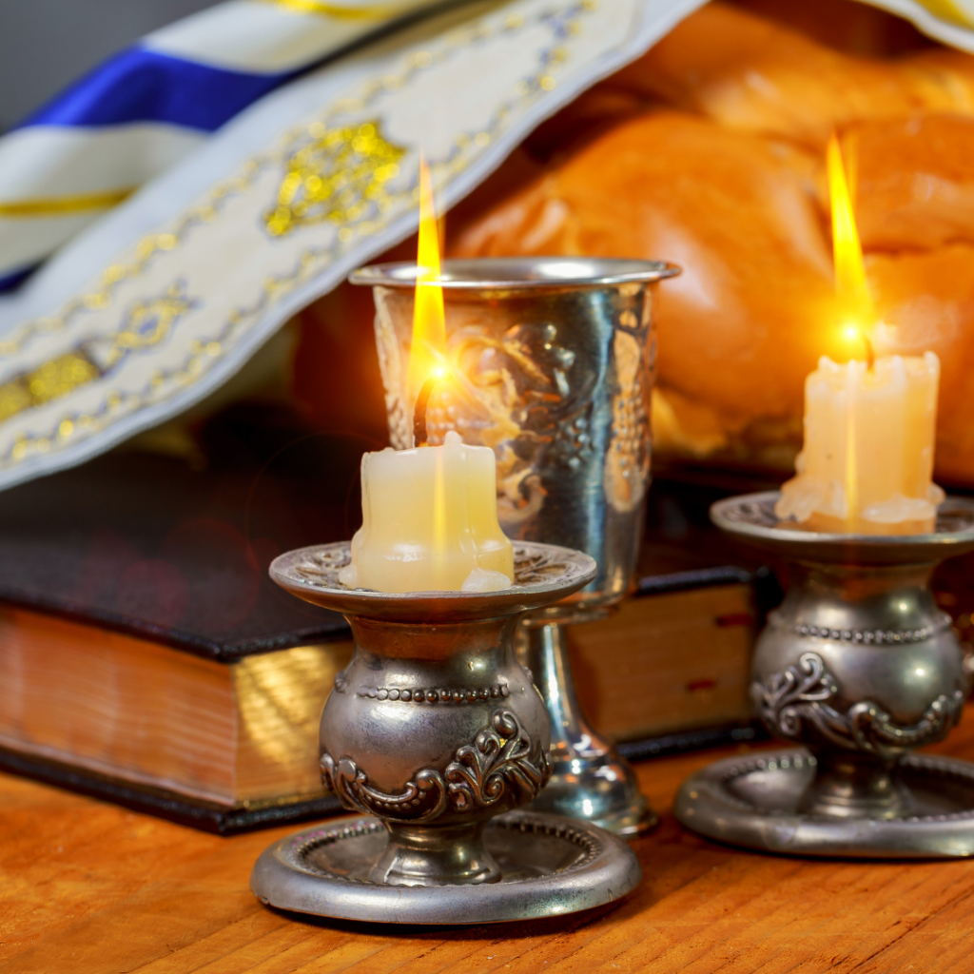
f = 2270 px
Not the pixel distance, the real one: how far is the lit candle near (430, 481) from the silver kiddush cup near (550, 452)? No need to be exact. 0.07 meters
Estimate the distance from the camera to the lit candle near (430, 481). No need to be exact. 0.44 meters
What's the distance from my viewpoint to point (345, 28)? No need to be exact. 0.67 meters
Give the 3D distance separating point (227, 657) and the white pillar candle near (866, 449). No need to be exact. 0.15 meters
How far away does the silver kiddush cup near (550, 452) sit from the point where this was shot? No need to be exact. 0.50 meters
How far does the camera sit from the white pillar candle near (866, 449)? No need to be exact. 0.49 meters
